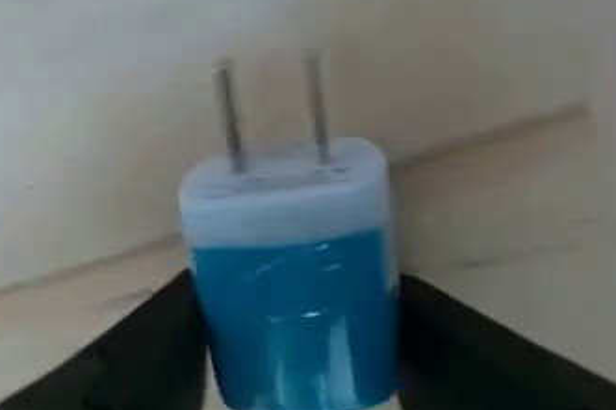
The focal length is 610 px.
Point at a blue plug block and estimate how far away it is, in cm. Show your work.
Position in the image: (292, 292)
Endpoints: (190, 247), (391, 225)
Span in the image = √((391 − 190)² + (247 − 225)²) = 202 px
Actual span ≈ 2.9 cm
Depth = focal length × actual span ÷ span in the image = 610 × 2.9 ÷ 202 = 8.8 cm
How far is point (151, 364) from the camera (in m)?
0.069
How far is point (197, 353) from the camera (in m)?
0.088
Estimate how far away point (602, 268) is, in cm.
10.1
